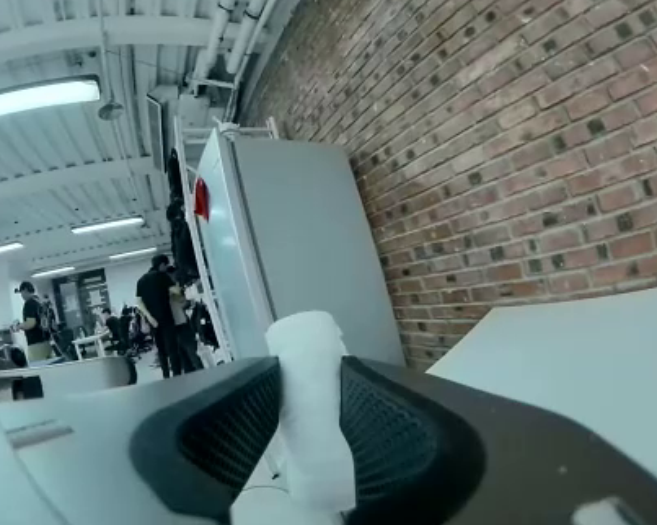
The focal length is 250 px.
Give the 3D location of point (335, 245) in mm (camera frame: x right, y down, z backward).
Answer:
(24, -61, -877)

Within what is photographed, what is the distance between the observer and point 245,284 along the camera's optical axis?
0.678 meters

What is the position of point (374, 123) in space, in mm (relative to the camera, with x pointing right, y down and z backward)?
(195, -573, -921)

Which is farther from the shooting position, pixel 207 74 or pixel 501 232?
pixel 207 74

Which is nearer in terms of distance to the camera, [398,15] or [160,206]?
[398,15]

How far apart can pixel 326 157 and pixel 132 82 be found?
2.120m

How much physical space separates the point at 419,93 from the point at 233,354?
4.276 ft

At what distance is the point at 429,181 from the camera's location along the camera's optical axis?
0.807 m

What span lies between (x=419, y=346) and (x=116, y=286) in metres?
4.492

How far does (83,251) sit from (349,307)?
4.334m

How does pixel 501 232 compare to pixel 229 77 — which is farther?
pixel 229 77

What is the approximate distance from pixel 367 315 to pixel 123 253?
13.498ft

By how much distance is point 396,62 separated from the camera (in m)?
0.744

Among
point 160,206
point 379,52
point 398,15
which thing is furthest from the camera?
point 160,206

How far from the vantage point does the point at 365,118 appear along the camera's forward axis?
0.944 metres

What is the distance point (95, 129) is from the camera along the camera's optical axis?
1.779m

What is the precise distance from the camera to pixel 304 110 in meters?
1.262

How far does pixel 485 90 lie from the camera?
22.03 inches

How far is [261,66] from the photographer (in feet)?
5.024

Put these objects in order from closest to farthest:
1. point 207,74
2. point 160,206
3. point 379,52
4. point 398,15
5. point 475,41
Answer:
point 475,41 → point 398,15 → point 379,52 → point 207,74 → point 160,206

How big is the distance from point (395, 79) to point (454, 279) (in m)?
0.774

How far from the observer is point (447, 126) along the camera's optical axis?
692 millimetres

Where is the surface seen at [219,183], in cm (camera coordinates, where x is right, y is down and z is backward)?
(-33.6, -24.1, -69.0)
